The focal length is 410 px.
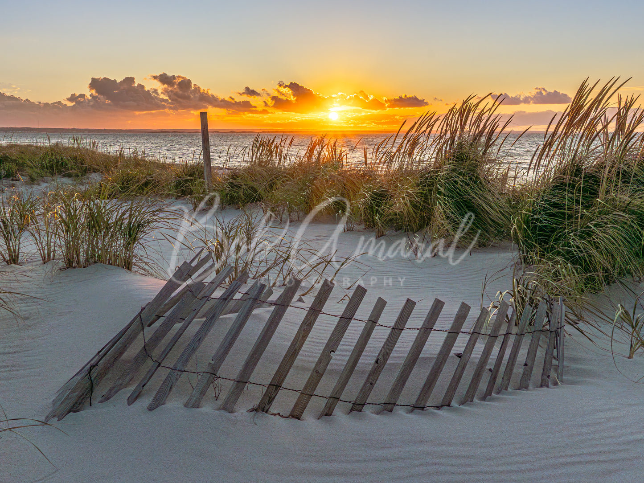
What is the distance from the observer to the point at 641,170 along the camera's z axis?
4559 millimetres

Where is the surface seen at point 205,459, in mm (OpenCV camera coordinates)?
(-522, 980, 1846)

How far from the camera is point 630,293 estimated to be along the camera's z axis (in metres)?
3.97

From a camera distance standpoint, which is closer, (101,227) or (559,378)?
(559,378)

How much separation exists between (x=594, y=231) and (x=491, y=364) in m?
1.92

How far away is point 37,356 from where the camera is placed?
2.65 metres

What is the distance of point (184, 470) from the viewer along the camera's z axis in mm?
1785

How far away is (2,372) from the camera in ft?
8.22

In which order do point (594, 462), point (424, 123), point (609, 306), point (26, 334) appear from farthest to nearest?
point (424, 123), point (609, 306), point (26, 334), point (594, 462)

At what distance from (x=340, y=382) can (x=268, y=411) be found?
0.42m

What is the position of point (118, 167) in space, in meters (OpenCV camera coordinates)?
(-5.49, -2.00, 11.07)

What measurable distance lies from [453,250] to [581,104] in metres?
2.27

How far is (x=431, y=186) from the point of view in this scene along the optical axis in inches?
246

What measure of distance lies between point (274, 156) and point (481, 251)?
534 cm

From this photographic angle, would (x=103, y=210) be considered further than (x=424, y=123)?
No

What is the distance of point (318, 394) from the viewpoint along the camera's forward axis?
2641mm

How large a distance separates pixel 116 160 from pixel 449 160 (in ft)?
34.7

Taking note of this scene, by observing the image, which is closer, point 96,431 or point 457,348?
point 96,431

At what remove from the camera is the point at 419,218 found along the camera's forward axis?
20.5ft

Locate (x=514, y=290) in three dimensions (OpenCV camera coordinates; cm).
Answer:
(157, 40, 335)

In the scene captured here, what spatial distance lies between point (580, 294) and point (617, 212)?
0.90m

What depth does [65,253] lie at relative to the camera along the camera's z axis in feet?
12.7

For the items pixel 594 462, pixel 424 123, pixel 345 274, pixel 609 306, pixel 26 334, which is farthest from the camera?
pixel 424 123
